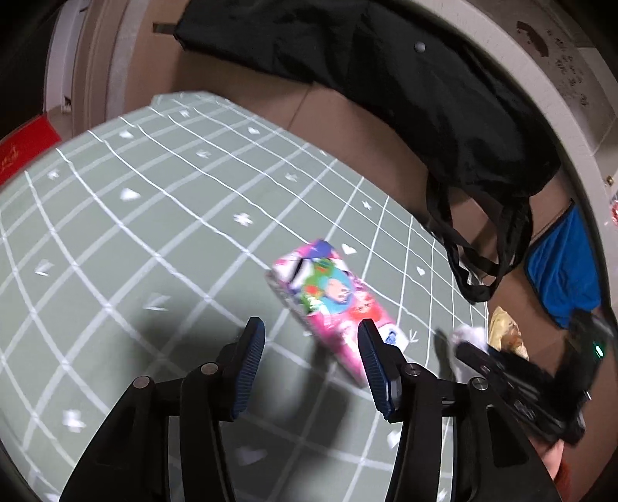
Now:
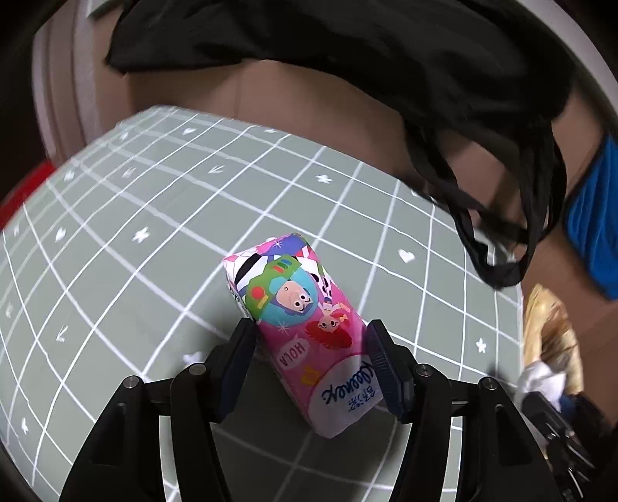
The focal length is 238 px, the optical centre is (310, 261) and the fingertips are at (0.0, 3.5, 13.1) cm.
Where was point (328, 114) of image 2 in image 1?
[372, 153]
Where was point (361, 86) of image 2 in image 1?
[407, 142]
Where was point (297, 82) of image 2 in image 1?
[356, 119]
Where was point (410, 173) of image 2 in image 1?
[421, 212]
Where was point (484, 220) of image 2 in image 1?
[466, 254]
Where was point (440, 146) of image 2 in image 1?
[449, 198]
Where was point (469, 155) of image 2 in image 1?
[465, 207]
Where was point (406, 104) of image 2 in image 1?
[436, 165]
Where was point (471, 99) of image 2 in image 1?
[479, 170]
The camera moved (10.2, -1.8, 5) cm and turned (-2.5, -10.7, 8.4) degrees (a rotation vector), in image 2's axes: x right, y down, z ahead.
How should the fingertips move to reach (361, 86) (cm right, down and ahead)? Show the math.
Same point in image 1: (407, 142)
Lens distortion: too large to triangulate
Depth by eye ≈ 19.0 cm
Right of the camera ≈ 5.2 cm
Down from the camera ≈ -17.8 cm
From the fingertips = (right, down, depth) − fingertips = (5.2, -17.8, 19.0) − (0.0, 3.5, 13.1) = (5.2, -21.3, 5.9) cm
If I closed now, would that point be between the fingertips? no
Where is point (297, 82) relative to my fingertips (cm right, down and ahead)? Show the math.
Same point in image 1: (356, 119)
Lens distortion: too large to triangulate
Depth by eye ≈ 22.0 cm
Right of the camera ≈ -1.4 cm
Down from the camera ≈ -21.0 cm
From the fingertips = (right, down, depth) − fingertips = (-1.4, -21.0, 22.0) − (0.0, 3.5, 13.1) = (-1.4, -24.5, 8.9) cm
If I closed now, would that point be between the fingertips? no
